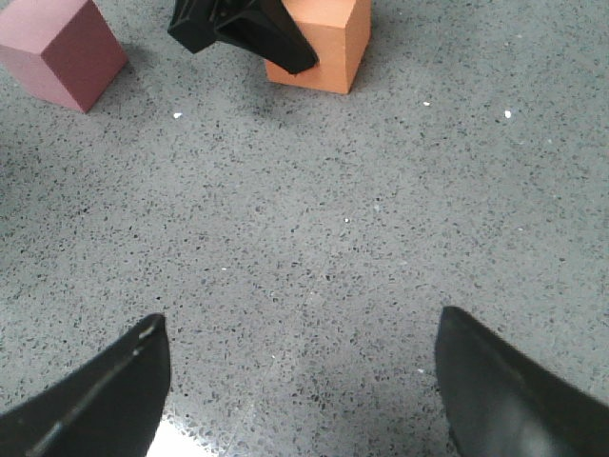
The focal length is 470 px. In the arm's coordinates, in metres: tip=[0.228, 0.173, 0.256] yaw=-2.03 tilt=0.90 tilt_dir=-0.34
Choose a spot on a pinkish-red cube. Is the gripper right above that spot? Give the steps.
Pinkish-red cube: at (60, 49)
Spot straight below the gripper: (357, 422)
Error right in the picture ≈ -0.181 m
Error up in the picture ≈ 0.234 m
Picture right, in the arm's axes = (cos(yaw), sin(yaw)) = (cos(-2.03), sin(-2.03)) = (-0.443, -0.896)
Picture up, in the arm's axes = (-sin(yaw), cos(yaw)) = (0.896, -0.443)
Move = error right × picture right + error up × picture up = -0.181 × (-0.443, -0.896) + 0.234 × (0.896, -0.443) = (0.290, 0.059) m
Target = tip + move = (0.228, 0.173) + (0.290, 0.059) = (0.518, 0.232) m
Distance to move = √(0.290² + 0.059²) = 0.296 m
Lined up (within 0.02 m)? 0.296 ≥ 0.02, so no
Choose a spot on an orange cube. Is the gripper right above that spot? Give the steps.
Orange cube: at (335, 26)
Spot straight below the gripper: (357, 422)
Error right in the picture ≈ 0.008 m (measured parallel to the ground, though from here the point appears left of the landing spot)
Error up in the picture ≈ 0.217 m
Picture right, in the arm's axes = (cos(yaw), sin(yaw)) = (cos(-2.03), sin(-2.03)) = (-0.443, -0.896)
Picture up, in the arm's axes = (-sin(yaw), cos(yaw)) = (0.896, -0.443)
Move = error right × picture right + error up × picture up = 0.008 × (-0.443, -0.896) + 0.217 × (0.896, -0.443) = (0.191, -0.103) m
Target = tip + move = (0.228, 0.173) + (0.191, -0.103) = (0.419, 0.070) m
Distance to move = √(0.191² + (-0.103)²) = 0.217 m
Lined up (within 0.02 m)? 0.217 ≥ 0.02, so no
